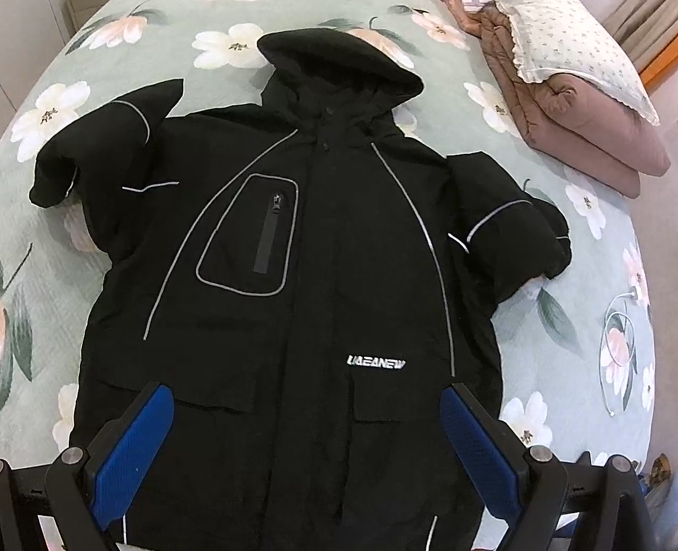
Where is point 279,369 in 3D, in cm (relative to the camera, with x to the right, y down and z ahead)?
(-6.7, 10.6, 35.7)

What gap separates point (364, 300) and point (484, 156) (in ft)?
1.05

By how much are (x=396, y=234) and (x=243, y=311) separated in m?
0.23

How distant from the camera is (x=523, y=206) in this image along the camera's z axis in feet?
1.36

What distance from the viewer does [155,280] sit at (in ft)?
1.15

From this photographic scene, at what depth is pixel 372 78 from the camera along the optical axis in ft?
1.74

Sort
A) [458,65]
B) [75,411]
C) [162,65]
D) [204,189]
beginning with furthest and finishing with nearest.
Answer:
[458,65] → [162,65] → [204,189] → [75,411]

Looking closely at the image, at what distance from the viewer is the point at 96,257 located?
1.164ft

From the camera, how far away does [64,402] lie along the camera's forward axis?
0.29 m

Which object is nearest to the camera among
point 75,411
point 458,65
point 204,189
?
point 75,411

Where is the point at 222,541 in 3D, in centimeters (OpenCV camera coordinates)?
(-13.1, 31.3, 27.5)

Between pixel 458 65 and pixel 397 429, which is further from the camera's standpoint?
pixel 458 65

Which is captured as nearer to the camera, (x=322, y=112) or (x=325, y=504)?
(x=325, y=504)

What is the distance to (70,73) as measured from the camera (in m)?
0.43

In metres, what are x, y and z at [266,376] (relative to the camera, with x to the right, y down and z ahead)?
(-0.080, 0.113, 0.350)

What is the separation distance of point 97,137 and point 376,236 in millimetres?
364

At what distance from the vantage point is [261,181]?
17.03 inches

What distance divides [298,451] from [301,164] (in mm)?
377

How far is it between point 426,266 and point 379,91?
1.098 ft

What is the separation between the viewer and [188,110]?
46.1cm

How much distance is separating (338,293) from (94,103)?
0.57 m

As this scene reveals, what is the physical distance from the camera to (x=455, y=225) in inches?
18.93
